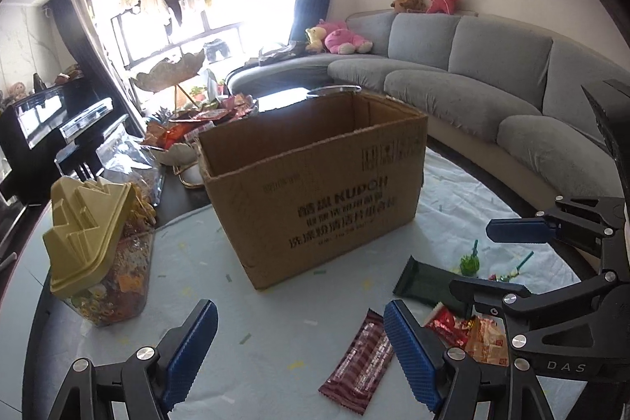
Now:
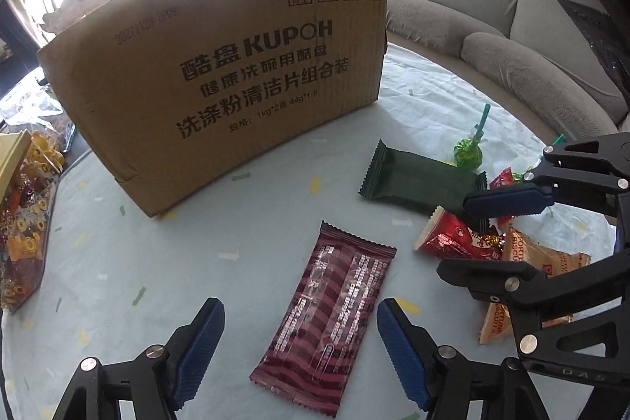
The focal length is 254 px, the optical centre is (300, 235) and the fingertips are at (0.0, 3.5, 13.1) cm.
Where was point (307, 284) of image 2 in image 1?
[356, 342]
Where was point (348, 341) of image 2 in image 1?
[375, 374]
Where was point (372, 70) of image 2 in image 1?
[412, 200]
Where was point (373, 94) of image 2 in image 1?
[411, 215]
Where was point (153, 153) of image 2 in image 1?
[271, 254]
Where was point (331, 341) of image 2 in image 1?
[366, 374]
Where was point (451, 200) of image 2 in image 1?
[449, 298]
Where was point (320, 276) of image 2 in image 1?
[364, 338]
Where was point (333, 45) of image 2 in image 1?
[387, 191]
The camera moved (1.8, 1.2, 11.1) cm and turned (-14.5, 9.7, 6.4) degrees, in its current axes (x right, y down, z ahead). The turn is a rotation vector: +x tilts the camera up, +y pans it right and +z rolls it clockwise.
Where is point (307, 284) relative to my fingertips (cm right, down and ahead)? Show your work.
Match in image 1: (356, 342)
Lens distortion: too large to triangulate
Depth ≈ 13.2 cm
Right of the camera = (x − centre x) × depth ÷ focal length = (307 − 300) × 13.2 ÷ 254 = 0.4 cm
Down from the camera = (y − centre y) × depth ÷ focal length = (284 − 235) × 13.2 ÷ 254 = 2.5 cm
Offset = (right, down, depth) − fingertips = (0.4, 2.5, 13.2) − (0.0, 3.5, 13.1) = (0.4, -1.0, 0.1) cm
Between the fingers? yes
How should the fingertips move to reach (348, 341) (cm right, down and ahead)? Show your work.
Match in image 1: (375, 374)
Lens distortion: too large to triangulate
Depth ≈ 11.4 cm
Right of the camera ≈ 2.3 cm
Down from the camera ≈ 5.1 cm
Offset = (right, down, depth) − fingertips = (2.3, 5.1, 11.4) − (0.0, 3.5, 13.1) = (2.3, 1.6, -1.7) cm
Between the fingers? maybe
